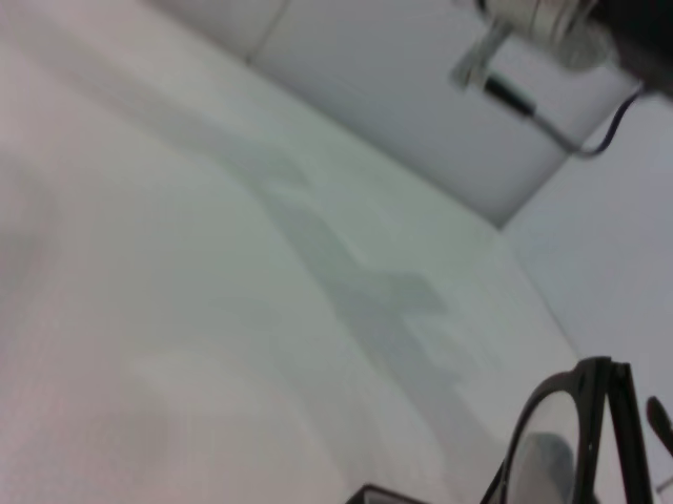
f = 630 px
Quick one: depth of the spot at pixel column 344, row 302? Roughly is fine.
40 centimetres, roughly.
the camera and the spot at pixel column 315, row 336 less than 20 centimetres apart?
no
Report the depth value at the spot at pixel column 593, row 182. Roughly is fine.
It's 66 centimetres away.
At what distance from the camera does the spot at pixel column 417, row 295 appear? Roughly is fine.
About 48 centimetres from the camera.
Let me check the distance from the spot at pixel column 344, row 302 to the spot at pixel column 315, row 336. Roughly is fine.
About 5 centimetres apart.
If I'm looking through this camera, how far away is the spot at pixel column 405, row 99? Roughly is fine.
It's 64 centimetres away.
